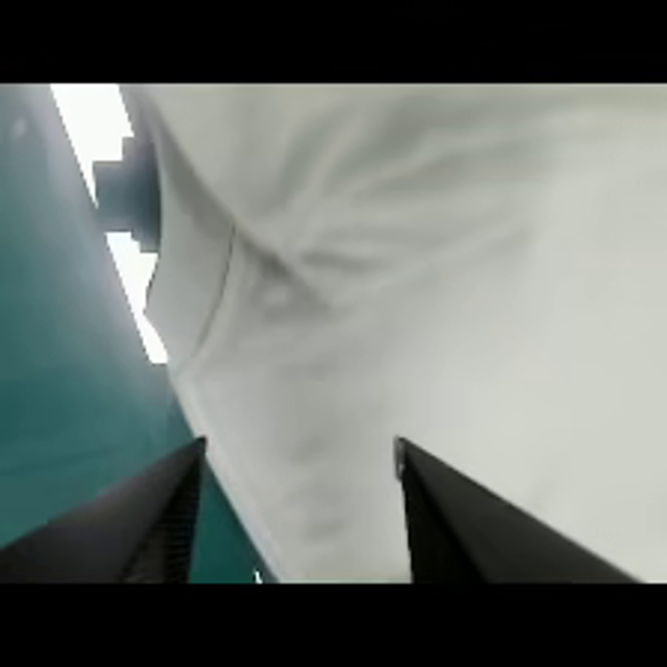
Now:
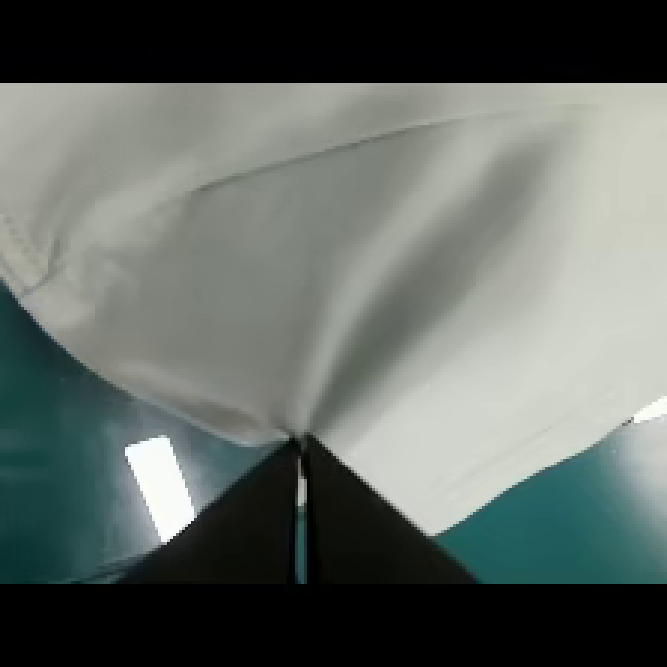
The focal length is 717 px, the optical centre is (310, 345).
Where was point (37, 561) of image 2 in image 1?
out of view
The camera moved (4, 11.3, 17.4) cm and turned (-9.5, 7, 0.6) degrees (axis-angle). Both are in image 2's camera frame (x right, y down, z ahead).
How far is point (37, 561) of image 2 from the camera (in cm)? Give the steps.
Match in image 1: out of view, so can't triangulate
Estimated depth ~ 26.5 cm
